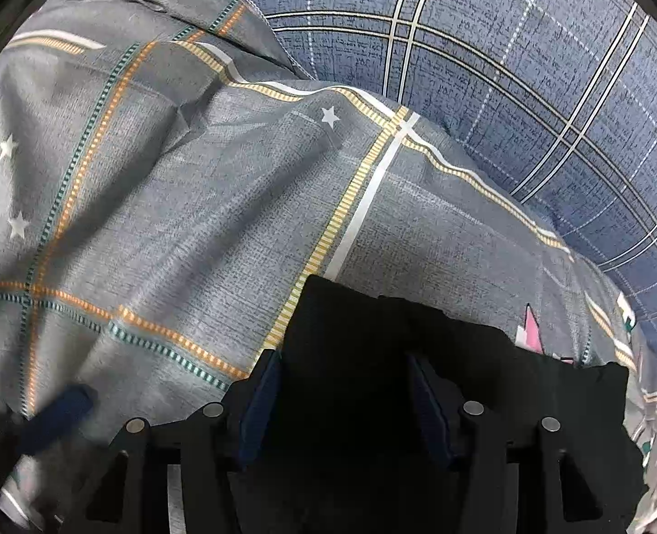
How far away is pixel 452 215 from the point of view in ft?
0.566

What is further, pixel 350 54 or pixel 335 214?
pixel 350 54

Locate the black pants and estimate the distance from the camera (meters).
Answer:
(424, 333), 0.135 meters

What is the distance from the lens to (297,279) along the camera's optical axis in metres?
0.135

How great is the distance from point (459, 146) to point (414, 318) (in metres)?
0.173

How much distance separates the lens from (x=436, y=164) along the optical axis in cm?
19.0

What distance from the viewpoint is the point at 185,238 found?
12.6 cm

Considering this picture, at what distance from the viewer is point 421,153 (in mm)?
191

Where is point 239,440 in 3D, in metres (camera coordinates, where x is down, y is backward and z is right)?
(0.046, -0.062, -0.025)

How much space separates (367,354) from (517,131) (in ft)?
0.722

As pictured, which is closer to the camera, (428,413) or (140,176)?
(428,413)

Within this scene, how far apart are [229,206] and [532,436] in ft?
0.525

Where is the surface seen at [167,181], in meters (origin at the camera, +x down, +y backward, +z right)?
(-0.054, -0.149, -0.100)

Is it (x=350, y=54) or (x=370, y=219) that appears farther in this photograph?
(x=350, y=54)

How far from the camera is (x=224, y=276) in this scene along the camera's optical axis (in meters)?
0.130

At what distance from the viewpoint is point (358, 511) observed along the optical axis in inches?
3.53

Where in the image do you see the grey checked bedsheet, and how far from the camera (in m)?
(174, 196), 0.143 m

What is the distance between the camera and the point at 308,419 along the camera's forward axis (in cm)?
11.0

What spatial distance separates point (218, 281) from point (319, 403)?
0.074m
